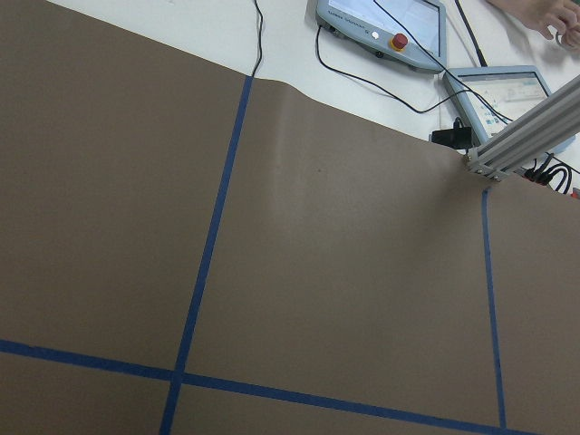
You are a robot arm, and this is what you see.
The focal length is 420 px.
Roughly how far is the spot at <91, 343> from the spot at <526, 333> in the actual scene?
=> It comes to 55.3 cm.
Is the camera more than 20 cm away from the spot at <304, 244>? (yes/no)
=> yes
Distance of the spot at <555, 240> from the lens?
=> Looks like 68.4 cm.
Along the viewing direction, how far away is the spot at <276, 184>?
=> Roughly 53.5 cm.
